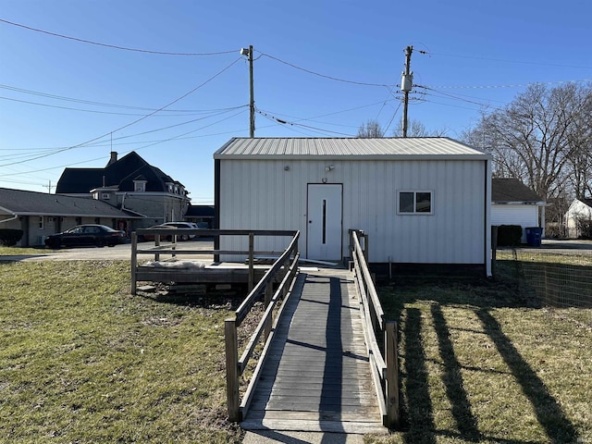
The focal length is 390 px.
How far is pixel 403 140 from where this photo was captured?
12.6 meters

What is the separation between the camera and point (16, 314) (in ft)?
24.4

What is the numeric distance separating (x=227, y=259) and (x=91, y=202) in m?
28.9

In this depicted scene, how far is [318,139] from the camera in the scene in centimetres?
1331

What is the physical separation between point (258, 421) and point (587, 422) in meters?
2.92

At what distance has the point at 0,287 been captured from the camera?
942cm

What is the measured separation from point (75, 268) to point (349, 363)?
9.25m

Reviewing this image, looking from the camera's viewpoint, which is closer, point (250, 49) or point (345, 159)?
point (345, 159)

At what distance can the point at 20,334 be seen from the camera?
6.32 meters

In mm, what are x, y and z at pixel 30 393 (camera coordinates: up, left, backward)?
(-1861, 2875, -4281)

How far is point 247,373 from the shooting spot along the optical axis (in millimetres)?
4723

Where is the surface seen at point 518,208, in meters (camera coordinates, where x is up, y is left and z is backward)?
(0.78, -12.91, -22.91)

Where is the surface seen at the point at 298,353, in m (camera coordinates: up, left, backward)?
(-1.64, -0.03, -4.91)

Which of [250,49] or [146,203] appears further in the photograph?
[146,203]

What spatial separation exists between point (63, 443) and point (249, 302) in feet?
6.47

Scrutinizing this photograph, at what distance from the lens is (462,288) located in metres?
9.39

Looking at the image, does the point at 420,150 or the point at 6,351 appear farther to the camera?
the point at 420,150

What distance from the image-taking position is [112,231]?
79.3ft

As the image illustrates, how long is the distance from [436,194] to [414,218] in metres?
0.81

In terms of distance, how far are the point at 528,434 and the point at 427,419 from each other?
2.65ft

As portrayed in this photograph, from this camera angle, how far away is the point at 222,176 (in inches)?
398

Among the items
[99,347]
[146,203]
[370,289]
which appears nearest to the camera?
[370,289]

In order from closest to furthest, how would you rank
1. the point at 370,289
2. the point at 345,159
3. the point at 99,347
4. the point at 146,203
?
1. the point at 370,289
2. the point at 99,347
3. the point at 345,159
4. the point at 146,203
